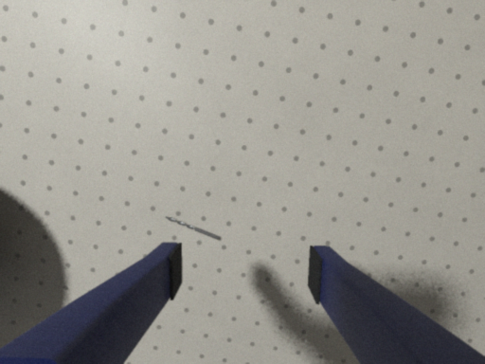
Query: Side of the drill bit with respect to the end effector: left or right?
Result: For the drill bit, it's left.
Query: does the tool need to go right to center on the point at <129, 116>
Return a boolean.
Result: False
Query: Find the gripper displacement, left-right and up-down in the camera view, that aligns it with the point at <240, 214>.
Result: Correction is 0.5 centimetres to the left and 0.5 centimetres up.
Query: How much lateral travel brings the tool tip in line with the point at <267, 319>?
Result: Something like 2.1 centimetres to the right.
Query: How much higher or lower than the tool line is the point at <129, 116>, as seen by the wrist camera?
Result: I'd say 9.0 centimetres up.
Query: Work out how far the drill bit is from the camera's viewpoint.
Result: Roughly 20.6 centimetres.
